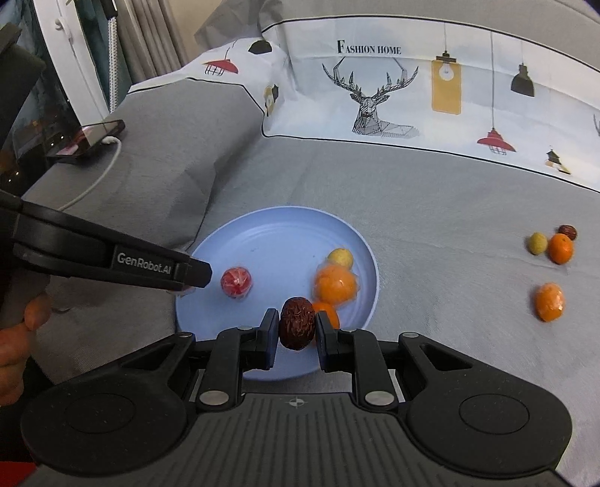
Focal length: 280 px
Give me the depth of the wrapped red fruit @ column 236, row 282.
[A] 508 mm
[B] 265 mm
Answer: B
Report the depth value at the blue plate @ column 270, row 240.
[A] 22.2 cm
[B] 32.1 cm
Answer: B
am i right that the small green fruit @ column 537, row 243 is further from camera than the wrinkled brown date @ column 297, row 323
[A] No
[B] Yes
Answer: B
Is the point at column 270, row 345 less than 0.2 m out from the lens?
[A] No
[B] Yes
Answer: B
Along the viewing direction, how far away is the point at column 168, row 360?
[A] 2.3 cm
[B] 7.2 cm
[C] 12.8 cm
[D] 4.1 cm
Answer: B
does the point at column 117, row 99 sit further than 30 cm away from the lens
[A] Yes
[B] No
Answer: A
